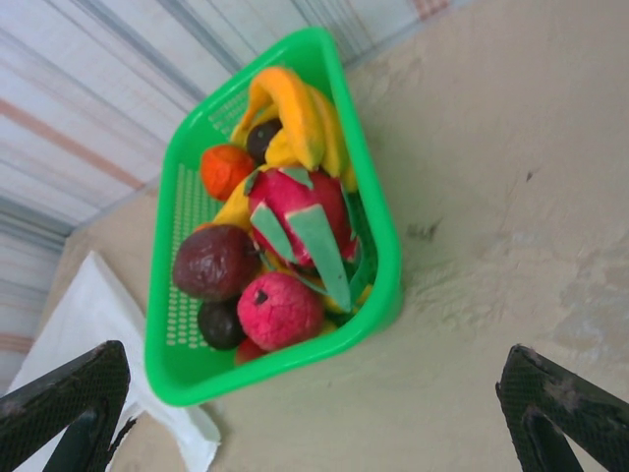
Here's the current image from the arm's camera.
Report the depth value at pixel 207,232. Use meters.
Approximately 0.351 meters
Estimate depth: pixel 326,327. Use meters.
Approximately 0.333 meters
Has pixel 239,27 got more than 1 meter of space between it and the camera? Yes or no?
No
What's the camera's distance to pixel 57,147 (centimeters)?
Approximately 69.1 centimeters
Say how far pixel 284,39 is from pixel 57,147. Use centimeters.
Approximately 49.4 centimeters
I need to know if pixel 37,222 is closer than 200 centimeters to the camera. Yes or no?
Yes
